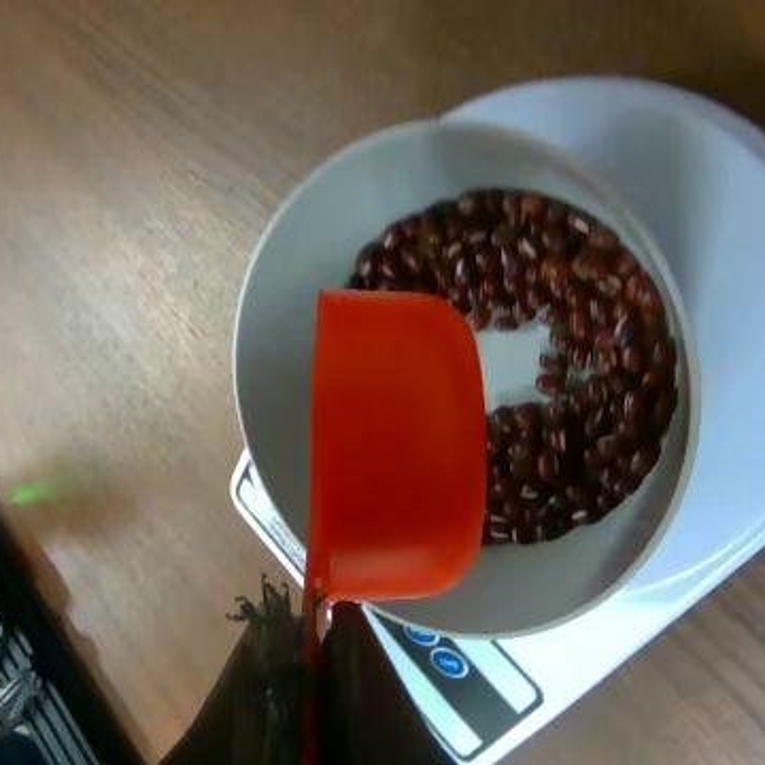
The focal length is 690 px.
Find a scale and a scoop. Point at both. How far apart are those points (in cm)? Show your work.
Scale: at (732, 205), depth ≈ 15.7 cm
Scoop: at (400, 421), depth ≈ 10.6 cm
Gap in the image plane ≈ 9.4 cm
Depth gap = 15.7 − 10.6 = 5.1 cm
Distance = √(gap in the image plane² + depth gap²) = √(9.4² + 5.1²) = 10.7 cm
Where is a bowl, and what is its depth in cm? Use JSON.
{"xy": [419, 162], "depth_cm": 17.0}
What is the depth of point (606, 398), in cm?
17.0
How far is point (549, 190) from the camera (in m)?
0.169
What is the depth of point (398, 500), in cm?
10.4
